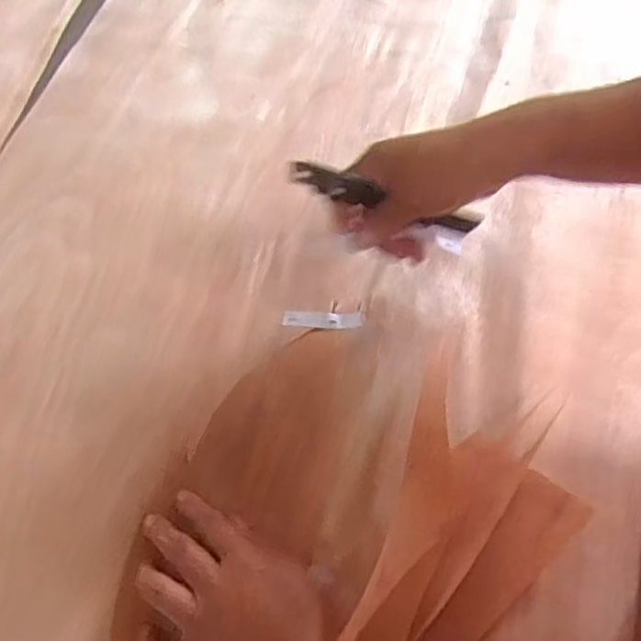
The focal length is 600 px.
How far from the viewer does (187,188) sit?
0.547m

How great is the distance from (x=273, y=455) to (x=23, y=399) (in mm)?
193

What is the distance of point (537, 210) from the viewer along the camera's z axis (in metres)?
0.537

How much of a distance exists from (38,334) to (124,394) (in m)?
0.091

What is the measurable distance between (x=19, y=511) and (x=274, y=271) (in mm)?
257

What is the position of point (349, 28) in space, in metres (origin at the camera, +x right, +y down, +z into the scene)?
(0.031, -0.312, 0.641)

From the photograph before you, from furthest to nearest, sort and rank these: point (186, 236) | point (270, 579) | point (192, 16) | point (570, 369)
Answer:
point (192, 16) → point (186, 236) → point (570, 369) → point (270, 579)

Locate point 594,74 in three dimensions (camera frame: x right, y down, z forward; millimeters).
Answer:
(295, -265, 648)

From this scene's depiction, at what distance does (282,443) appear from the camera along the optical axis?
1.433 feet

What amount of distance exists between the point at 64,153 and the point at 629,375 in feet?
1.741

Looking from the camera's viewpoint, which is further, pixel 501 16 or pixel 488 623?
pixel 501 16

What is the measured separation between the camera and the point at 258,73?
0.624 meters

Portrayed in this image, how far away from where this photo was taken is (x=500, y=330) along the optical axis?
0.482m

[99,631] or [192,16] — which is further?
[192,16]

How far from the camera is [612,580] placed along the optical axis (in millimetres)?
400

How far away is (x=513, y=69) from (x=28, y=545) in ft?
1.992

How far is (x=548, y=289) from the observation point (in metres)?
0.510

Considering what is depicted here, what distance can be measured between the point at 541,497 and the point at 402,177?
233 millimetres

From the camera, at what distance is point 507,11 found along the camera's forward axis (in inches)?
26.31

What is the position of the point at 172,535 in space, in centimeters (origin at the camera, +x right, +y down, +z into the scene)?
(-9.6, 14.0, 39.0)

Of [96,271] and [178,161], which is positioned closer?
[96,271]

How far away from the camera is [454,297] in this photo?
492 mm

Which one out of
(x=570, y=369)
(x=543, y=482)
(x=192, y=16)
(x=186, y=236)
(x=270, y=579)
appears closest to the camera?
(x=270, y=579)
